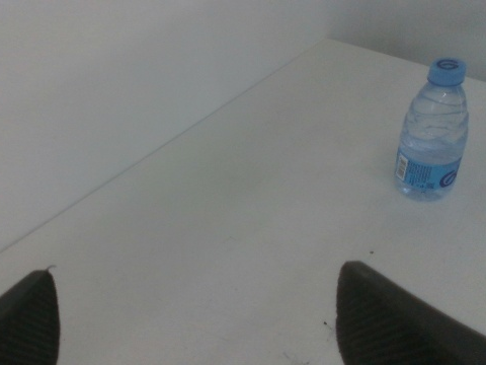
Q: How far across, left or right, is the bottle from the jaws (inches)? Tell me briefly.
A: 10.1 inches to the right.
Q: What advance is still needed to bring the fingertips level with the bottle (inches)? Tell me briefly.
A: 14.0 inches from the fingertips.
